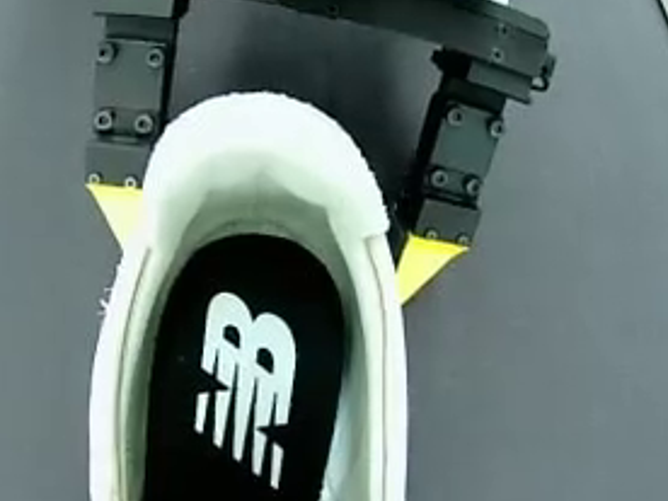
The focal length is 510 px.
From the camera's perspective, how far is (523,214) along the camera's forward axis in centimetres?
21.5

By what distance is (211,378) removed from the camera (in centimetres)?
14.9

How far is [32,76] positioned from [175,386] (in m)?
0.174

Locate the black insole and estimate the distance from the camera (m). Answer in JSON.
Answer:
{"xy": [233, 386], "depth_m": 0.149}

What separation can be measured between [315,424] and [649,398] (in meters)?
0.170

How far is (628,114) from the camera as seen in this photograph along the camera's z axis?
0.235m

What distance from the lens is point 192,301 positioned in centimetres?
15.2

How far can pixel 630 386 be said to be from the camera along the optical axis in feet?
0.670

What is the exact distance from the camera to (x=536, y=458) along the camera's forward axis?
0.634ft

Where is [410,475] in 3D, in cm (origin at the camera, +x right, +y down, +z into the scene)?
(3.3, 8.8, 18.7)

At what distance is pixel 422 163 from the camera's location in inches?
6.06

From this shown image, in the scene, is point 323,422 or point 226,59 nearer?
point 323,422

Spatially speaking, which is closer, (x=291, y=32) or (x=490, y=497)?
(x=490, y=497)

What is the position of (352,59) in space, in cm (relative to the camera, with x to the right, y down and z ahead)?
(1.0, -8.8, 22.3)

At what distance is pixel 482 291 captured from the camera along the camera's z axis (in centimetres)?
20.5

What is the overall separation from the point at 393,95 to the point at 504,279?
92mm

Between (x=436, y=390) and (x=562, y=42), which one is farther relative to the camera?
(x=562, y=42)

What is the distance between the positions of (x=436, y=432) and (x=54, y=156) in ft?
0.663
